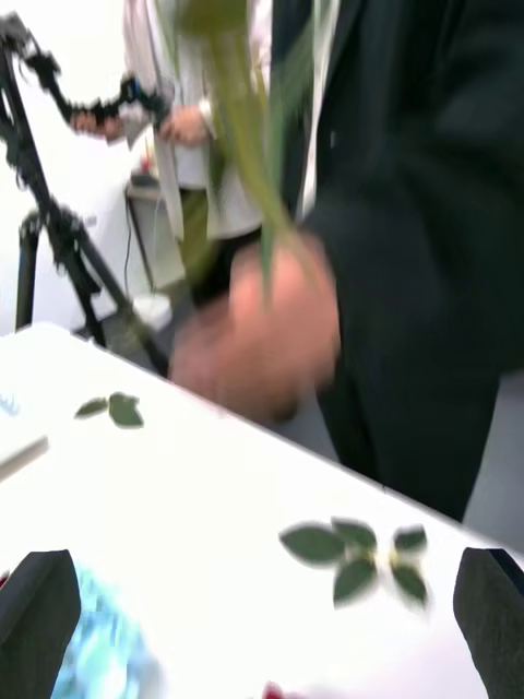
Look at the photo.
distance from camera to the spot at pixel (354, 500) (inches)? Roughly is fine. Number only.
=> 20
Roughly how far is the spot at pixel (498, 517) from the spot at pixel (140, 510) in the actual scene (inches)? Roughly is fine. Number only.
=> 44
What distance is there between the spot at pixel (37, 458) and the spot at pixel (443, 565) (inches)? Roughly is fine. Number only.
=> 22
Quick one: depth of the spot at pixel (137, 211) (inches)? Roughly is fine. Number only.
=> 97
